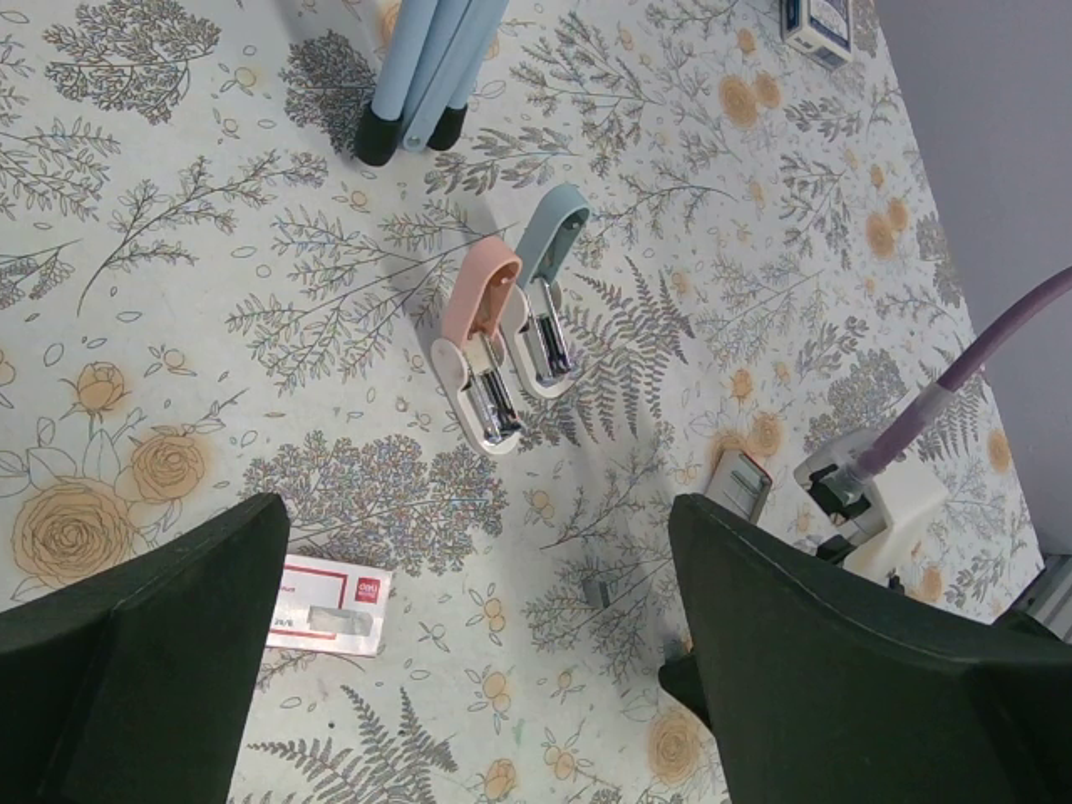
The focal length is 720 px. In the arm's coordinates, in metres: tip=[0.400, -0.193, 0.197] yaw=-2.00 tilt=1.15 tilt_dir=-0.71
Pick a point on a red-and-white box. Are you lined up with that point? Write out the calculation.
Red-and-white box: pixel (329, 615)
Spot straight below the gripper: (256, 527)
Error right in the image ≈ 0.028 m
Error up in the image ≈ -0.035 m
Image right, in the arm's axes = (cos(yaw), sin(yaw)) = (cos(-2.00), sin(-2.00)) = (-0.416, -0.909)
Image up, in the arm's axes = (-sin(yaw), cos(yaw)) = (0.909, -0.416)
Move = error right × image right + error up × image up = 0.028 × (-0.416, -0.909) + (-0.035) × (0.909, -0.416) = (-0.043, -0.011) m
Target = tip + move = (0.400, -0.193) + (-0.043, -0.011) = (0.357, -0.204) m
Length of the move = √((-0.043)² + (-0.011)²) = 0.044 m
Lined up (within 0.02 m)? 0.044 ≥ 0.02, so no
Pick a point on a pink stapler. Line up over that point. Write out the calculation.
Pink stapler: pixel (466, 352)
Spot straight below the gripper: (256, 527)
Error right in the image ≈ 0.086 m
Error up in the image ≈ 0.083 m
Image right, in the arm's axes = (cos(yaw), sin(yaw)) = (cos(-2.00), sin(-2.00)) = (-0.416, -0.909)
Image up, in the arm's axes = (-sin(yaw), cos(yaw)) = (0.909, -0.416)
Move = error right × image right + error up × image up = 0.086 × (-0.416, -0.909) + 0.083 × (0.909, -0.416) = (0.040, -0.113) m
Target = tip + move = (0.400, -0.193) + (0.040, -0.113) = (0.440, -0.306) m
Length of the move = √(0.040² + (-0.113)²) = 0.120 m
Already lined up (within 0.02 m)? 0.120 ≥ 0.02, so no
